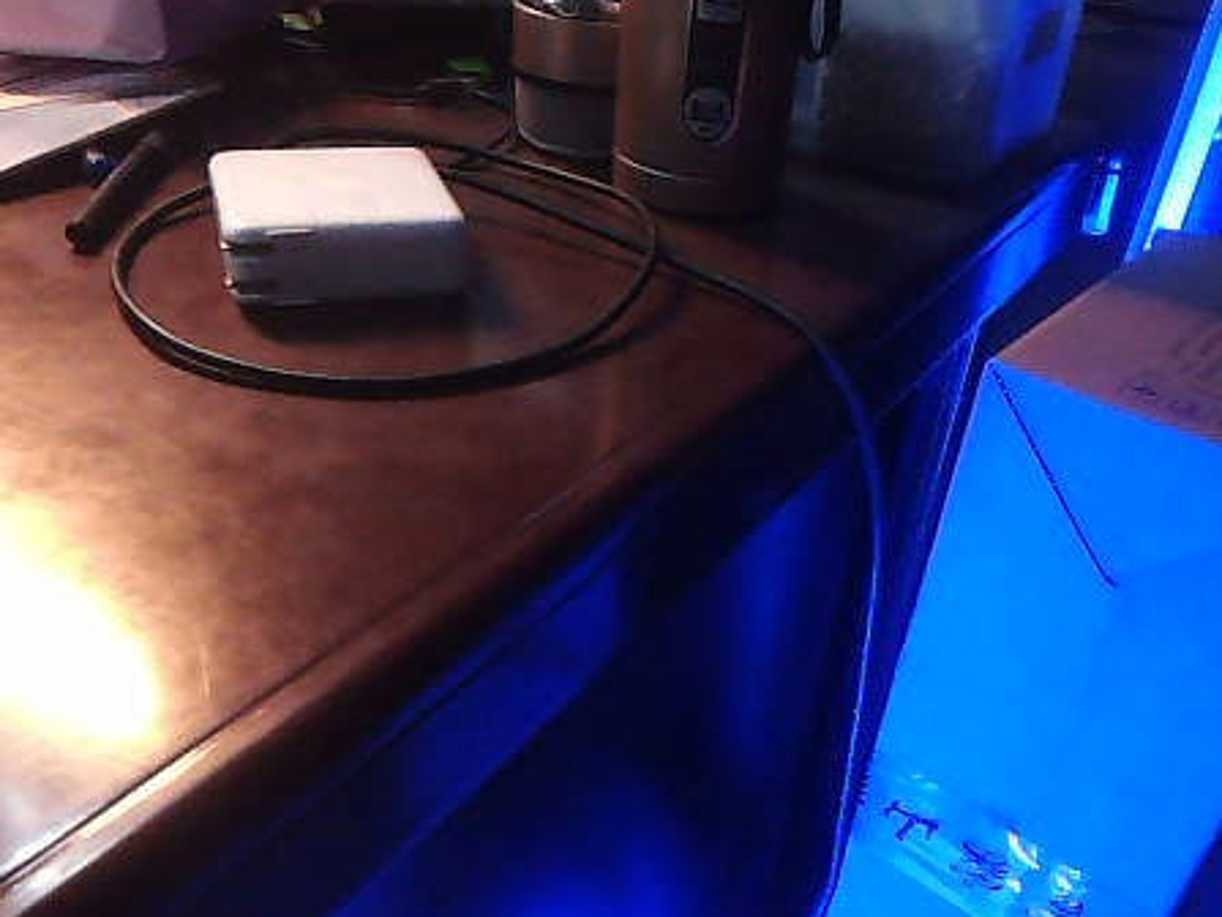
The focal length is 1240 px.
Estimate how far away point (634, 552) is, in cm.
35.6
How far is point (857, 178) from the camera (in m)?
0.57
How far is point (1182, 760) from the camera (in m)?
0.39
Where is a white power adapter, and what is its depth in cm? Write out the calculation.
Position in the image: (317, 225)
Edges: (219, 229), (461, 219)
Size in the image = sqrt((461 - 219)^2 + (229 - 219)^2) = 242 px
True size ≈ 7.7 cm
Distance from the camera = focal length * true size / size in the image = 1240 * 7.7 / 242 = 39.5 cm
